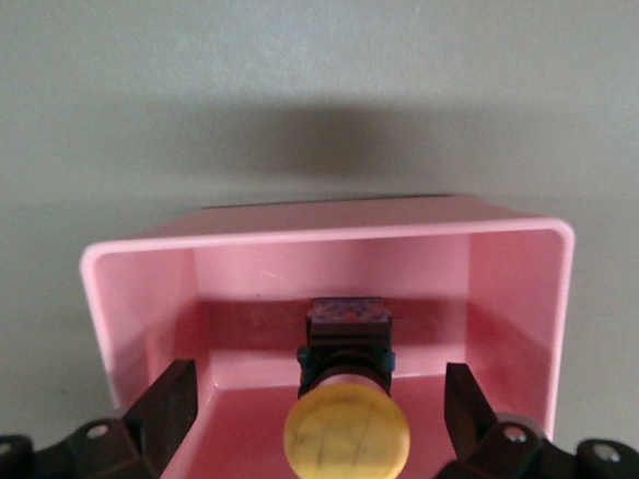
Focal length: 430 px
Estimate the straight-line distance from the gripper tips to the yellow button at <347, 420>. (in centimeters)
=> 4.2
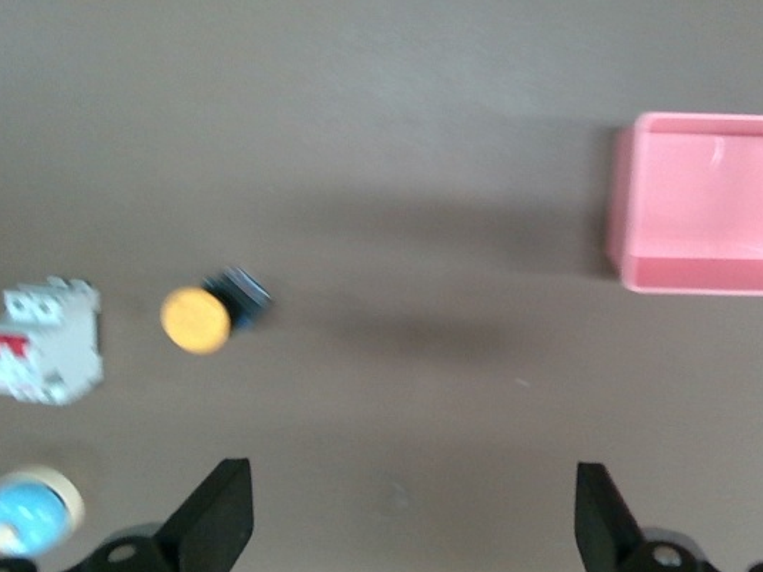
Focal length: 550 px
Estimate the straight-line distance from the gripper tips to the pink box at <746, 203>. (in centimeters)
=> 34.8
